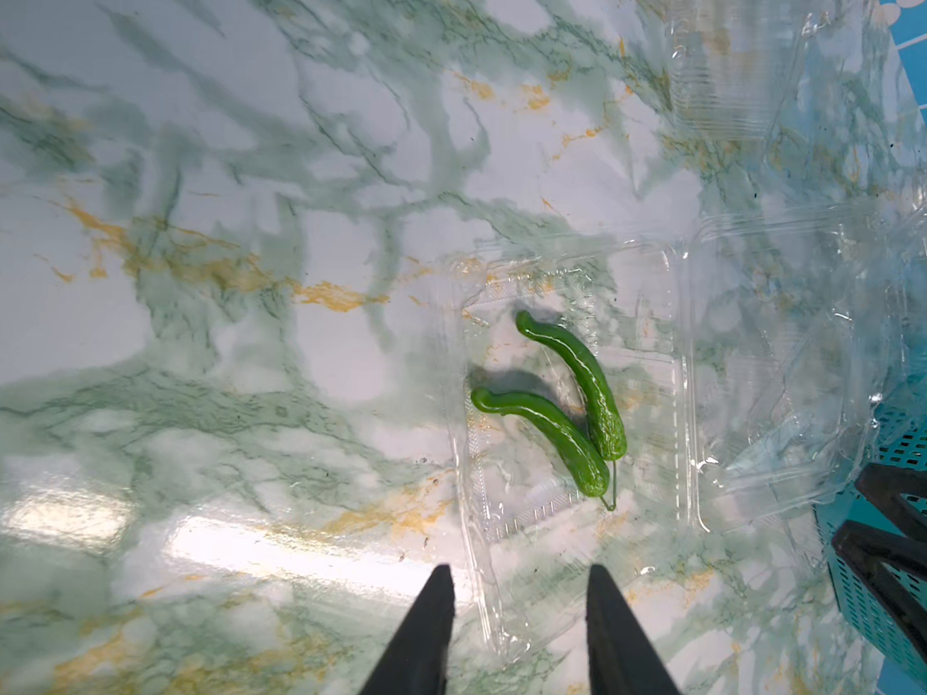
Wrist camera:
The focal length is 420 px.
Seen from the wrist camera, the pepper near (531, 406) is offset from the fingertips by 1.1 centimeters right.
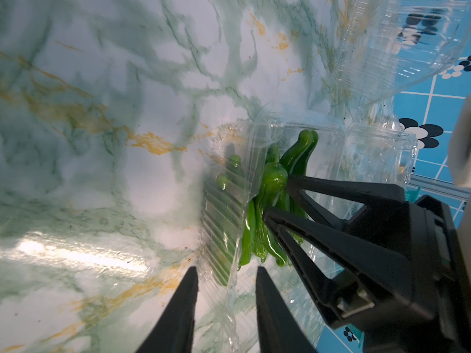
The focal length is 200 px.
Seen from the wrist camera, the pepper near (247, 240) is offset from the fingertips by 2.2 centimeters right.
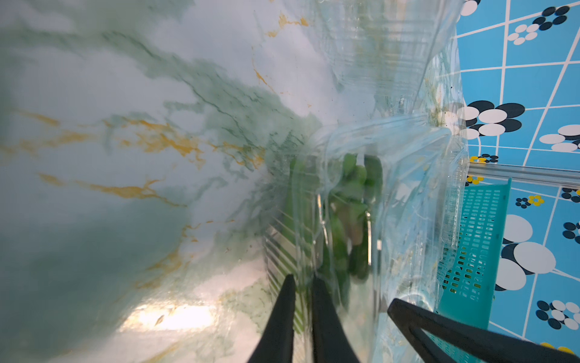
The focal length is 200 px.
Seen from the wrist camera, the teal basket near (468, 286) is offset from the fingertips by 26.2 centimeters right.
